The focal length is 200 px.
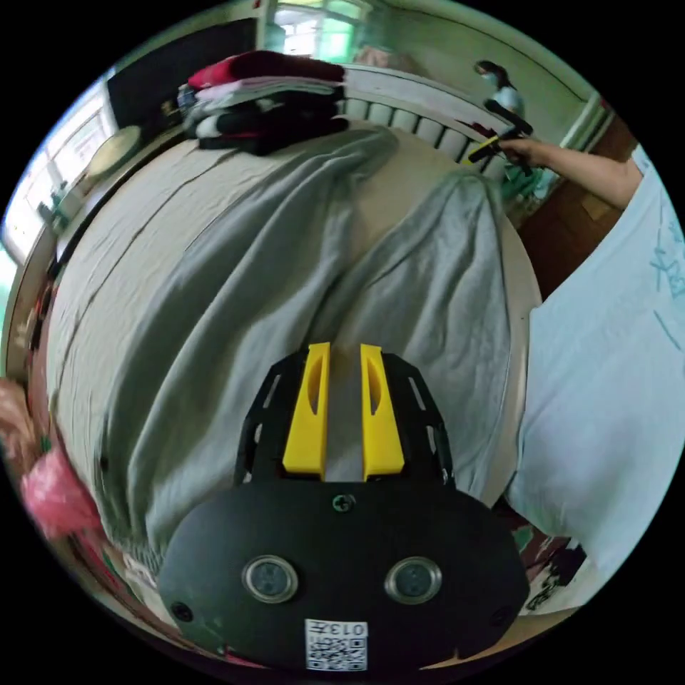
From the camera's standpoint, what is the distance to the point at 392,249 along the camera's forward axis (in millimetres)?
231

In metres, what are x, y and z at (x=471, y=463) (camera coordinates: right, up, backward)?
(0.144, -0.132, -0.183)

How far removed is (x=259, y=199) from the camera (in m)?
0.253

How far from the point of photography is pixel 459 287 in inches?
9.16

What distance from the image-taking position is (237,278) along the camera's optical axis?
17.6 cm

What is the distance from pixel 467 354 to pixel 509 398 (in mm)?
97

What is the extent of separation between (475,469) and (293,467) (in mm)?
232

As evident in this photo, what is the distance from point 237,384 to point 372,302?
153mm

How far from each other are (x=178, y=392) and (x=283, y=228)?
0.209 m

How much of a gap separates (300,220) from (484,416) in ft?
1.083

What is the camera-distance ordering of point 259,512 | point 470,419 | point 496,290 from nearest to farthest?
point 259,512 < point 470,419 < point 496,290

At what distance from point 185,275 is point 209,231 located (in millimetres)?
102

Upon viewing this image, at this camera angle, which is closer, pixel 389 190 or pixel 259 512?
pixel 259 512

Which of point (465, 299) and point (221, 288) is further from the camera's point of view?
point (465, 299)

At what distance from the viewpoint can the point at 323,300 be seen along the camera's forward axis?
19.8 centimetres

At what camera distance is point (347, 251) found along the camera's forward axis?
219 mm

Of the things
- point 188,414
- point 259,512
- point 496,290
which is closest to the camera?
point 259,512

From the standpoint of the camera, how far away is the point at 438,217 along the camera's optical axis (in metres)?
0.269

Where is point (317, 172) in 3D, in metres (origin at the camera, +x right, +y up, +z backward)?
(-0.046, 0.275, -0.240)

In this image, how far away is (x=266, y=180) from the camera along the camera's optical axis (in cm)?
26.9

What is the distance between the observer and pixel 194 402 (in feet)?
0.503

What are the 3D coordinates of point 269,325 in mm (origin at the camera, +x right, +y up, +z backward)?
(-72, 22, -178)
